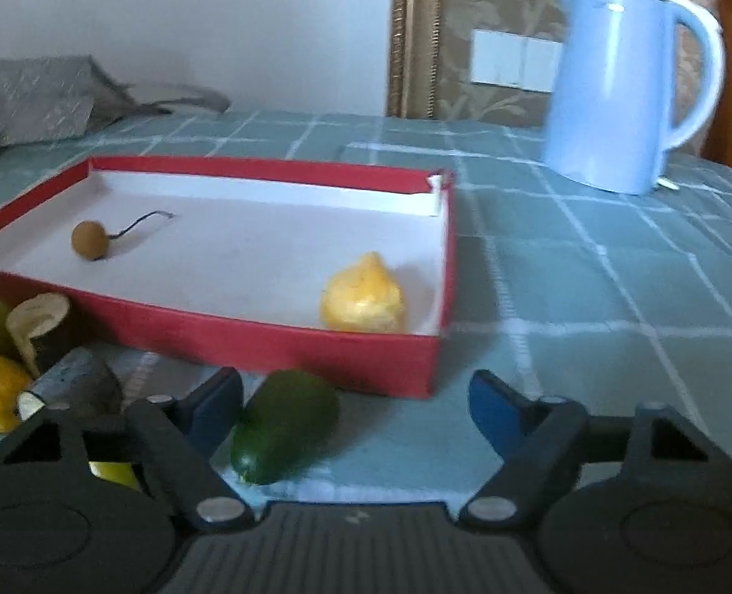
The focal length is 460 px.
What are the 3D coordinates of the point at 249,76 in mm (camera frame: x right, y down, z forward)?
(-214, -405, 771)

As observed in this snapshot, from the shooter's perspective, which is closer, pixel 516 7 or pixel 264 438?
pixel 264 438

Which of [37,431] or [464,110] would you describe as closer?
[37,431]

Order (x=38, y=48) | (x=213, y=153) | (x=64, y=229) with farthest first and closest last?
(x=38, y=48) → (x=213, y=153) → (x=64, y=229)

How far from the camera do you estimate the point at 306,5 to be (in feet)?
2.295

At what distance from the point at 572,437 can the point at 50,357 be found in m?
0.204

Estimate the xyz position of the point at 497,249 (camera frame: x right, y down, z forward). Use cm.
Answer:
(9.2, -3.3, 31.8)

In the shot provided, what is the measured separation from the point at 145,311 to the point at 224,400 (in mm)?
89

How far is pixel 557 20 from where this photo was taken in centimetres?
61.7

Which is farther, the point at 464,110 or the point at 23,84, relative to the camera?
the point at 464,110

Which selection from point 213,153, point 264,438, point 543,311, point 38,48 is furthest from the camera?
point 38,48

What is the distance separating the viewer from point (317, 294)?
257mm

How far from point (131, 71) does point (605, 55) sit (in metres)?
0.833

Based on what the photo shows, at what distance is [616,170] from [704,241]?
0.129m

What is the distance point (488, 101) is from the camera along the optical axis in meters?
0.700

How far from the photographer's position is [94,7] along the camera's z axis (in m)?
0.678

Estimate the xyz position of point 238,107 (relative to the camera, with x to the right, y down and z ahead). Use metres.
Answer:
(-0.241, -0.356, 0.804)

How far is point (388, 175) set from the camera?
0.338m

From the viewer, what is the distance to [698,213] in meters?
0.418

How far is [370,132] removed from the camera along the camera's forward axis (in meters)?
0.567

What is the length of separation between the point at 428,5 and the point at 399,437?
0.671 m

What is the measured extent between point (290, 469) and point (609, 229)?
0.341m

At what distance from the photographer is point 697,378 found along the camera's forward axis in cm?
20.6
